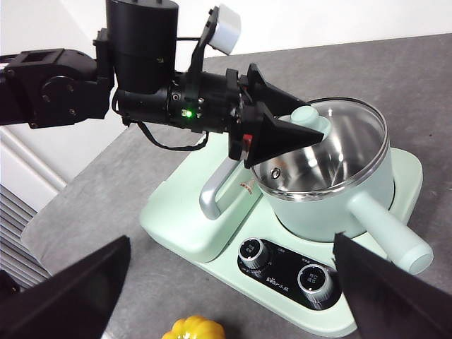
Operator: If this photo were printed mirror-reversed across a two-page spread, which page would the steamer be on, left or right?
Robot: Left
Operator: Suppose a fan blew on the steamer from the side that faces the centre of the picture. Which way would it get pushed, left or right?
Robot: Right
Operator: If pixels are streamed from the bottom row upward, does the steamer arrive after the pumpkin?
Robot: Yes
Operator: Which of the steamer or the pumpkin would a wiper moving upward from the image's bottom border reach sooner?
Robot: The pumpkin
